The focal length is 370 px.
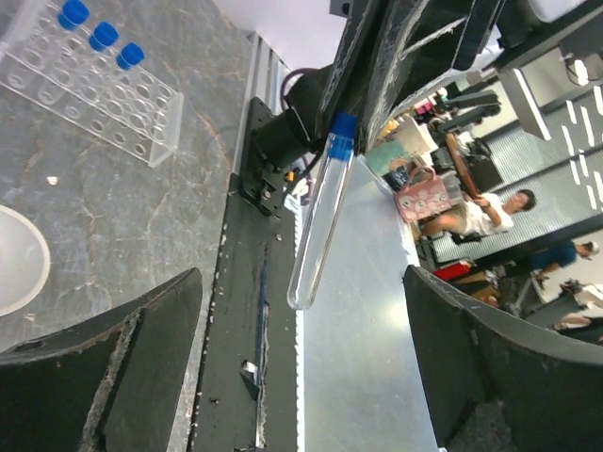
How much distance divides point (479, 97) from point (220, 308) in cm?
143.0

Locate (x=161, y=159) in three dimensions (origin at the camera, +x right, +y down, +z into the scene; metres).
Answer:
(-0.129, -0.060, 0.327)

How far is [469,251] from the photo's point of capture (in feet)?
13.836

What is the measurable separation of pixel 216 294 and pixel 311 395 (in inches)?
5.95

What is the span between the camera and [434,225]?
3.908m

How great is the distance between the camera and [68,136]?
28.2cm

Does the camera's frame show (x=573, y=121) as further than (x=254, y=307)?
Yes

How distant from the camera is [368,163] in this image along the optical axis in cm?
89.7

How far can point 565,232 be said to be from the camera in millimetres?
3733

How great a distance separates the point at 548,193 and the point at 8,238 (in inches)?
178.49

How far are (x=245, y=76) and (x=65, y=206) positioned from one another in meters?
0.387

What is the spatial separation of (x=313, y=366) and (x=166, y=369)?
31.9 cm

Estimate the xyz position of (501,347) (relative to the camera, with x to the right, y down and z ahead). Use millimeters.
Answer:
(40, 25, 75)

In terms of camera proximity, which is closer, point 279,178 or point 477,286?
point 279,178

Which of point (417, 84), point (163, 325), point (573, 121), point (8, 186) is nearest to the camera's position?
point (163, 325)

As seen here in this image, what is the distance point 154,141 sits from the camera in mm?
352

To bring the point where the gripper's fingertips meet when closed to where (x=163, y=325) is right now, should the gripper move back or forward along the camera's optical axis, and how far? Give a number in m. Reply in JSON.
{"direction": "back", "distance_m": 0.041}

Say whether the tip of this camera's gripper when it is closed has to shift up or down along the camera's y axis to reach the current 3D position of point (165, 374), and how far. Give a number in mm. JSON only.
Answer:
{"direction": "down", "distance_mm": 25}

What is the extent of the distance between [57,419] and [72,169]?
10.22 inches

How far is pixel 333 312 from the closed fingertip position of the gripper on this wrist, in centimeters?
35.0

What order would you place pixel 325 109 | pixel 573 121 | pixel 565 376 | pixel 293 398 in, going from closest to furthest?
pixel 565 376, pixel 325 109, pixel 293 398, pixel 573 121

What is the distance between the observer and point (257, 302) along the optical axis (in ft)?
1.234

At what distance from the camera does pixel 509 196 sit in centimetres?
395.5

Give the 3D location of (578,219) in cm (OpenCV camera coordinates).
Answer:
(272.9, -7.7, 366.9)

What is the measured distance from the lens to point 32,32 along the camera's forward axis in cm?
29.4

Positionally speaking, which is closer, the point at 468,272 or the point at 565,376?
the point at 565,376

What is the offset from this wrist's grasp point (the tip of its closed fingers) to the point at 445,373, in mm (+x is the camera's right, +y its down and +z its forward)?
(41, 23, -44)
